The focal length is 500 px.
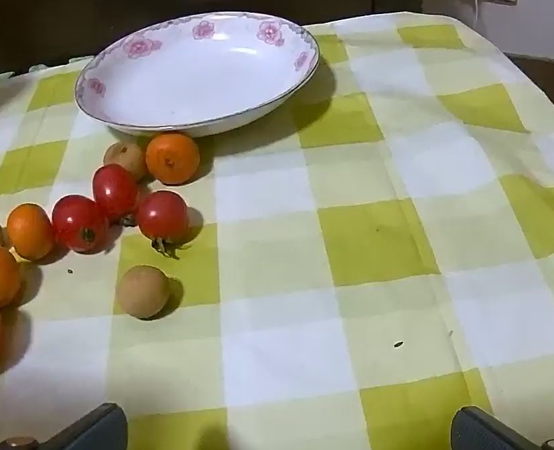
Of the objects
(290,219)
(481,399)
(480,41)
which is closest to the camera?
(481,399)

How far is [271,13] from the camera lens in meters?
0.450

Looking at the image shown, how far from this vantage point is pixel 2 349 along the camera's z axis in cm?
23.0

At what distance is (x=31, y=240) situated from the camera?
0.848ft

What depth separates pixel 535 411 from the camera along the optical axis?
189 millimetres

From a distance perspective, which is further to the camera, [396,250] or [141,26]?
[141,26]

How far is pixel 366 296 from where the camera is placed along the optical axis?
0.798 feet

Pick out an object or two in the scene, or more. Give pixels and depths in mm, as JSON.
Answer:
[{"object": "checked desk", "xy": [352, 299], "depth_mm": 243}, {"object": "empty plate", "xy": [195, 71], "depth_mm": 405}]

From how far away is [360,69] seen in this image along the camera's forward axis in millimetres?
395

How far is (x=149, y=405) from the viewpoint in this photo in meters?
0.208

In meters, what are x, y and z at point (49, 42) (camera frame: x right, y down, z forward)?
(-0.230, -0.193, 0.449)

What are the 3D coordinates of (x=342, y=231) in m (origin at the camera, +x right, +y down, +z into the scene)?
(0.036, 0.003, 0.276)

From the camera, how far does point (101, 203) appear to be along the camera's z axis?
0.282 m

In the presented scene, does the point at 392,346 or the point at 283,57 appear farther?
the point at 283,57

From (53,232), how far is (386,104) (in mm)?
243

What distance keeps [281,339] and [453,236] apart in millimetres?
114

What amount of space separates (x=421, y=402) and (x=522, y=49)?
917mm

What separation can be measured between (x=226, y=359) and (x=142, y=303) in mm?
50
